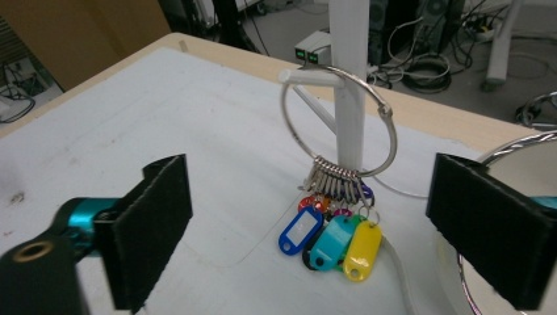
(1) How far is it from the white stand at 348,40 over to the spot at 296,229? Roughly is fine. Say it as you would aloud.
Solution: sixteen centimetres
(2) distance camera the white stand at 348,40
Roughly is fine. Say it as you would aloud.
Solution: fifteen centimetres
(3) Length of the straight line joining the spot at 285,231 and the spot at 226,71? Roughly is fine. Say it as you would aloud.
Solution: thirty-two centimetres
